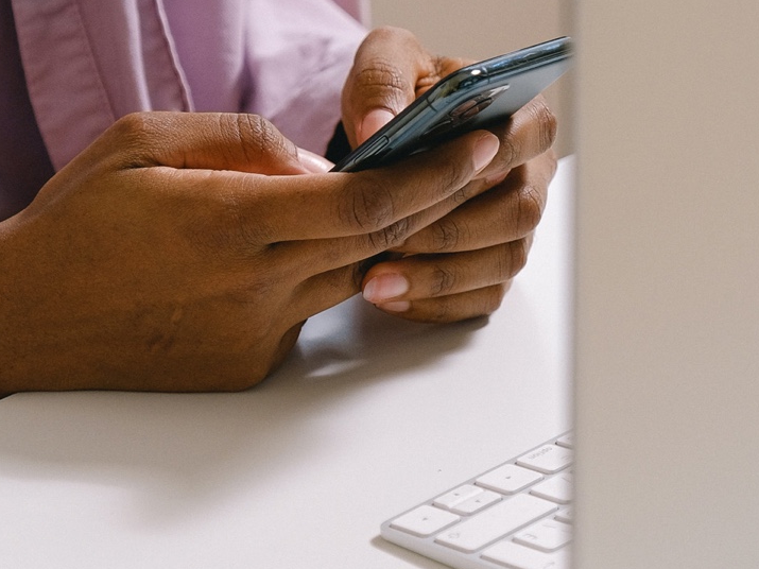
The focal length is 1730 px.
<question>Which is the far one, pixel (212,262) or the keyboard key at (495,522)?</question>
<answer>pixel (212,262)</answer>
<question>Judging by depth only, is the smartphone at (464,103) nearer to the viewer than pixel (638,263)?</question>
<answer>no</answer>
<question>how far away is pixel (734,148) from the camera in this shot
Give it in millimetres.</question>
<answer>about 327mm</answer>
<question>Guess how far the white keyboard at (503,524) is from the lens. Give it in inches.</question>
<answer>about 18.4in</answer>
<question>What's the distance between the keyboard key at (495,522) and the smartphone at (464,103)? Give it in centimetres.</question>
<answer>about 12.4cm</answer>
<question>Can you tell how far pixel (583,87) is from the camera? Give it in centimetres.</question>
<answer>about 31.6cm</answer>
